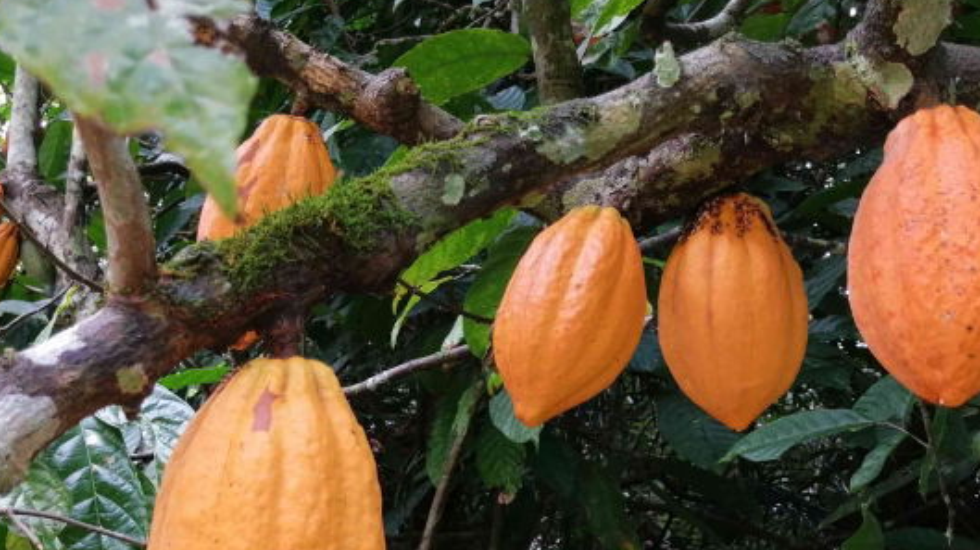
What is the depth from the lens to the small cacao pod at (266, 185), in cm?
142.1
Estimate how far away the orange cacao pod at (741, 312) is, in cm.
102.8
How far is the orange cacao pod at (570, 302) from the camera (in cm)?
98.0
